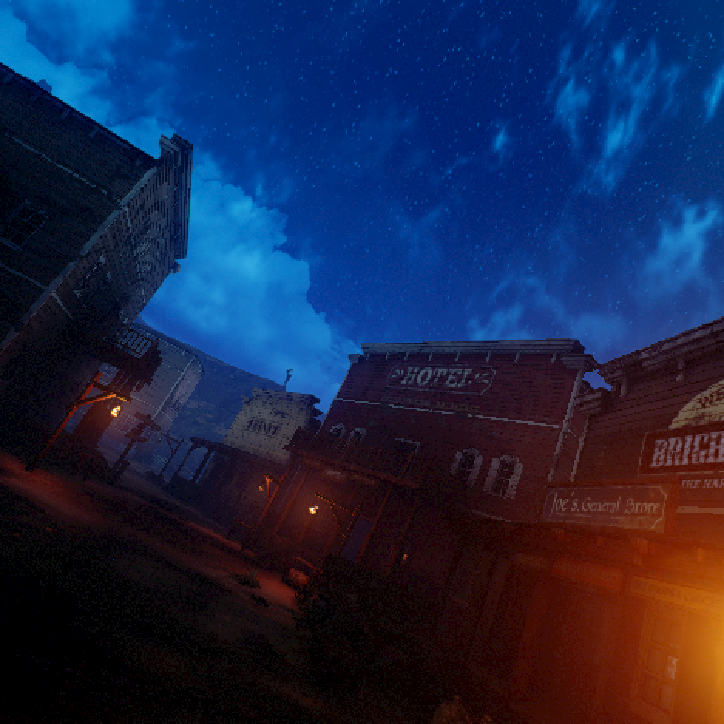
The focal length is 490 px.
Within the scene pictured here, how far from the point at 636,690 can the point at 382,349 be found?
23212 mm

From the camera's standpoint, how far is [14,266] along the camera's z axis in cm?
1712

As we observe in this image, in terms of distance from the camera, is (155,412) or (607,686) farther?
(155,412)

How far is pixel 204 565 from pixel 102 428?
47.6ft

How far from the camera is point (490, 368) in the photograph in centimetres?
2349

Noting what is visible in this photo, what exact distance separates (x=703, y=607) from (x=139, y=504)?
1986cm

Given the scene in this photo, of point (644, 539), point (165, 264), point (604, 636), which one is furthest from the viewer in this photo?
point (165, 264)

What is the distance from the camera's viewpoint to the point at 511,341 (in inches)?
902

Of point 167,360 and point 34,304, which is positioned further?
point 167,360

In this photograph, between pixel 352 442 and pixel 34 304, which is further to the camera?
pixel 352 442

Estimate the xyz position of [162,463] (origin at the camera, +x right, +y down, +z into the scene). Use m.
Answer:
(-23.38, 11.79, 62.39)

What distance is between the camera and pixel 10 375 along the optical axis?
746 inches

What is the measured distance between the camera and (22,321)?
1695 centimetres

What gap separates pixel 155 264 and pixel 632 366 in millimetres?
24605

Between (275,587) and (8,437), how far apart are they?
1188 centimetres

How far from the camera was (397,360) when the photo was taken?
29180 mm

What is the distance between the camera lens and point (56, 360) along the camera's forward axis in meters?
22.3

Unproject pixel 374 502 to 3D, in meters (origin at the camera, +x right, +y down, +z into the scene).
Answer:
(0.72, 6.60, 24.43)

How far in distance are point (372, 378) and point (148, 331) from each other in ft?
102

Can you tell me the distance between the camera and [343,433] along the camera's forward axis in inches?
1145

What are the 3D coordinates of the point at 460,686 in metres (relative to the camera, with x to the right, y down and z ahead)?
(1.99, 6.28, 10.21)

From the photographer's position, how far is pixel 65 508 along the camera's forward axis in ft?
42.8

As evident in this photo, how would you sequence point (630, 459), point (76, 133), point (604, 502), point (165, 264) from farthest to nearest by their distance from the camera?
1. point (165, 264)
2. point (76, 133)
3. point (630, 459)
4. point (604, 502)
